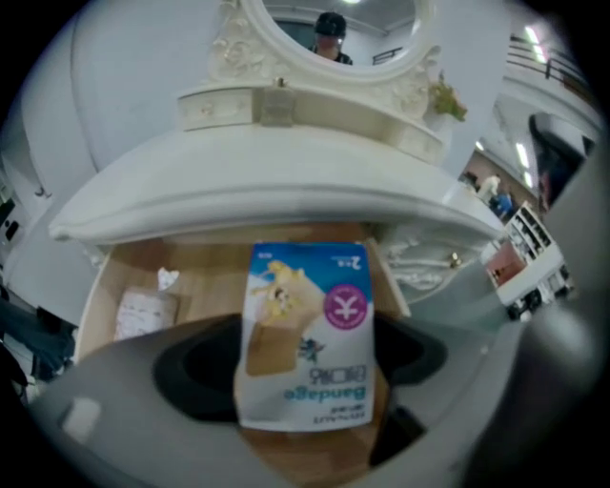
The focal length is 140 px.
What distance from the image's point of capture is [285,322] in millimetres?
86

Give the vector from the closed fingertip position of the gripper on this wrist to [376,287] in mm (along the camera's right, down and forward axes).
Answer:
(57, -14, 11)

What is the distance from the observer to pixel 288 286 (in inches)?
3.77

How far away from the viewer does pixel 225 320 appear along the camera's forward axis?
0.07m

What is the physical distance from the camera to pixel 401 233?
0.508ft

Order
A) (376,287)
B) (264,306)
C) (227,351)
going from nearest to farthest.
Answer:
(227,351), (264,306), (376,287)

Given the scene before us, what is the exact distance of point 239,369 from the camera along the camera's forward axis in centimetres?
7.2

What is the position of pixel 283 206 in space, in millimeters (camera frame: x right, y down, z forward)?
(-14, -24, 88)

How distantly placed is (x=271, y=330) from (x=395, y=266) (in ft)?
0.67

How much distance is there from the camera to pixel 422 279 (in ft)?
0.77

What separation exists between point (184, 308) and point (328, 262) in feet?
0.59

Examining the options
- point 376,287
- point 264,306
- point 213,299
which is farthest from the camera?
point 213,299

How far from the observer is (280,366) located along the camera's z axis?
73 mm

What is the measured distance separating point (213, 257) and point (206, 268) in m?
0.02

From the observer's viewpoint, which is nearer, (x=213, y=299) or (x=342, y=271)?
(x=342, y=271)

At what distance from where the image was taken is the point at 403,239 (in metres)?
0.16

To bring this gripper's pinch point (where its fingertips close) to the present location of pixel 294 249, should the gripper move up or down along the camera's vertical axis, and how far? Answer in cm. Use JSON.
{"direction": "up", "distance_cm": 5.0}

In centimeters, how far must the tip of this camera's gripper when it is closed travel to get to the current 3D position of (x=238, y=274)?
11.5

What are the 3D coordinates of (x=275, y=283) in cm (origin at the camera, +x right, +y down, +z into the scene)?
(-2.1, 2.7, 9.6)

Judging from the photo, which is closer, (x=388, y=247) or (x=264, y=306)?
(x=264, y=306)

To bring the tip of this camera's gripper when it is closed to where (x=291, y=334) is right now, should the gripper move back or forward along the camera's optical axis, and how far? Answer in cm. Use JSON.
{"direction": "back", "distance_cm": 2.7}

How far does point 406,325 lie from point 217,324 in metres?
0.11

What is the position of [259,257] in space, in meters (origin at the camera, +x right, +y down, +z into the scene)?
(-0.034, 0.010, 0.103)

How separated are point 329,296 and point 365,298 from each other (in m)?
0.03

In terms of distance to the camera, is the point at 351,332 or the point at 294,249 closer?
the point at 351,332

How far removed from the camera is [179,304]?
13.6 cm

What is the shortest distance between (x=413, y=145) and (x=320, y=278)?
1.364 feet
